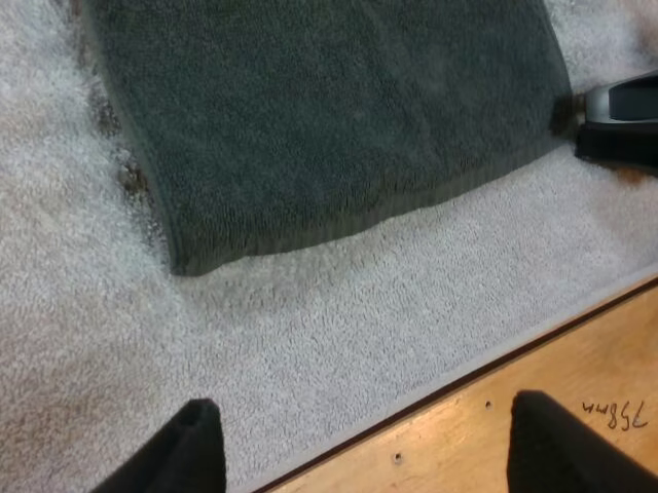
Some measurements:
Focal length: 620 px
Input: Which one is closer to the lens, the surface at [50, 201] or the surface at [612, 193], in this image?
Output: The surface at [50, 201].
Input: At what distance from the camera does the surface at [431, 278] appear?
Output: 34.4 cm.
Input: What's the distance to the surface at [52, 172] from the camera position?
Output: 25.0 cm.
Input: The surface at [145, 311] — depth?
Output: 26.5 cm.
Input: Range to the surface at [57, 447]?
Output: 24.5 cm.
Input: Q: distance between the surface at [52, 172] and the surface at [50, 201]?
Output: 1.2 cm.
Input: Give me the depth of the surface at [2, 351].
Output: 23.8 cm.
